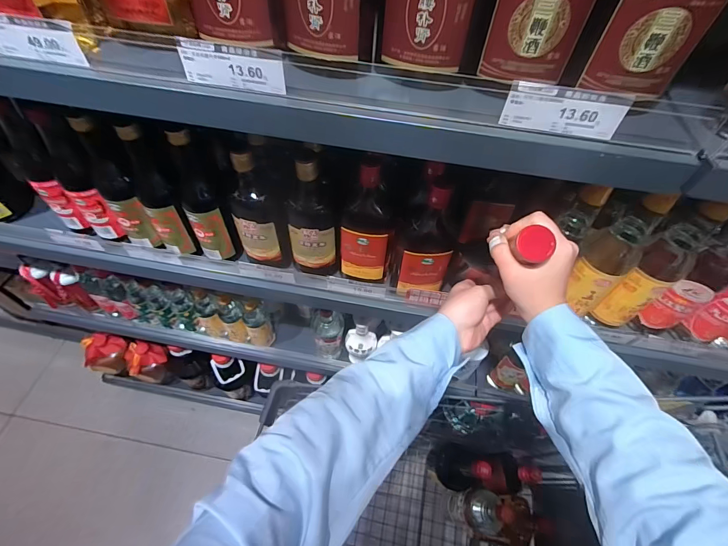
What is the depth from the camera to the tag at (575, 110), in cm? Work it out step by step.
Edges: (505, 102), (624, 118)
True size across the view ≈ 10.6 cm
Apparent size = √((624 − 505)² + (118 − 102)²) = 120 px
Focal length ≈ 360 px
Depth = focal length × true size / apparent size = 360 × 10.6 / 120 = 31.8 cm
